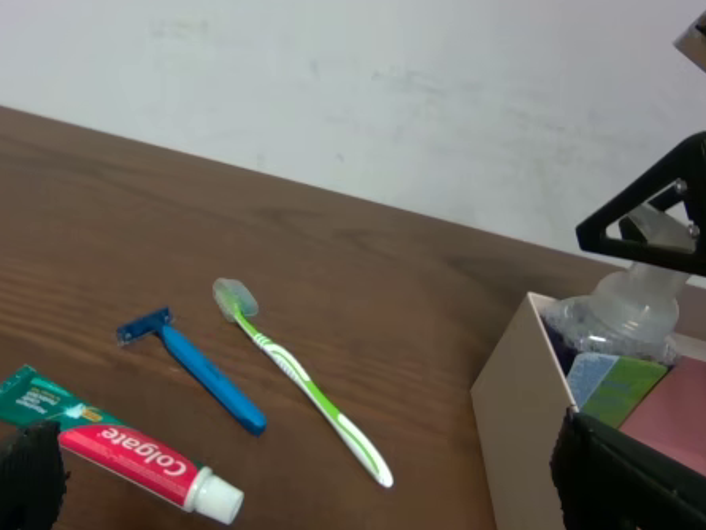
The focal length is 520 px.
Which is closest to the camera between the spot at pixel x=188, y=142 and the spot at pixel x=410, y=457?
The spot at pixel x=410, y=457

Which lies at the greater depth: the spot at pixel x=108, y=322 or the spot at pixel x=276, y=164?
The spot at pixel x=276, y=164

Depth to the spot at pixel x=697, y=505, please.
About 6.7 cm

What's the z-distance of the spot at pixel x=689, y=230 from the camera?
About 27.2 cm

